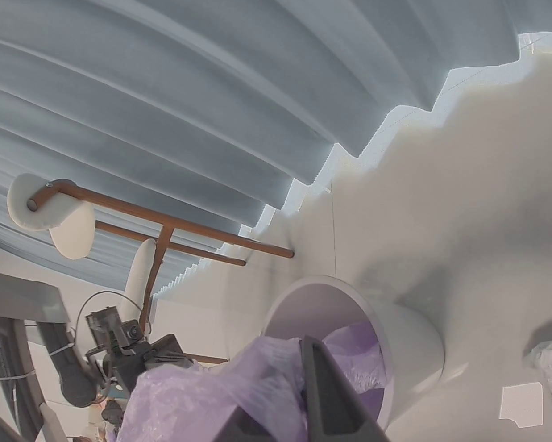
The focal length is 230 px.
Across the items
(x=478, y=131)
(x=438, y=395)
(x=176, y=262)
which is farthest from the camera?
(x=176, y=262)

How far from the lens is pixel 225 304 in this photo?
1066mm

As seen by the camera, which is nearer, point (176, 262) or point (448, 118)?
point (448, 118)

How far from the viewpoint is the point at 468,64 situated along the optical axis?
0.35 m

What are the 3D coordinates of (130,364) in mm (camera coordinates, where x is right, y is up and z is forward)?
(-189, -177, 240)

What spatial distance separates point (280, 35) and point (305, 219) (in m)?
0.52

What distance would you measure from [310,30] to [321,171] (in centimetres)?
43.7

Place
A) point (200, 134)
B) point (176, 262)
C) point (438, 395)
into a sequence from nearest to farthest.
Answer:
point (438, 395), point (200, 134), point (176, 262)

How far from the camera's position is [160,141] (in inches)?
24.69

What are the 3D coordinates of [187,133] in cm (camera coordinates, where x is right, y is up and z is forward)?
(-26.3, 25.3, 64.1)

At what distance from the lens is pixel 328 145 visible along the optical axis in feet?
2.25

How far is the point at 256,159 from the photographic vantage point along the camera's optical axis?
29.32 inches

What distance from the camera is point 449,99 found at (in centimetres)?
40.8

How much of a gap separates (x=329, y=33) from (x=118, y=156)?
28.69 inches

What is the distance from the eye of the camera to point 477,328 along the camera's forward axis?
0.846ft

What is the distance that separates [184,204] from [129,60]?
61.7 cm

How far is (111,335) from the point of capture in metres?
0.29

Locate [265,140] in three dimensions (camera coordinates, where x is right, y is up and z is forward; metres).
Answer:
(-0.031, 0.217, 0.610)

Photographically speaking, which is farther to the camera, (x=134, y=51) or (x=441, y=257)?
(x=134, y=51)

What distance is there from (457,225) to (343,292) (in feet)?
0.88

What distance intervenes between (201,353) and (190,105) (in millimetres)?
1198

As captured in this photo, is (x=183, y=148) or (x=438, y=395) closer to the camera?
(x=438, y=395)

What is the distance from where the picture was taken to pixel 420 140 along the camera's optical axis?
0.46 m
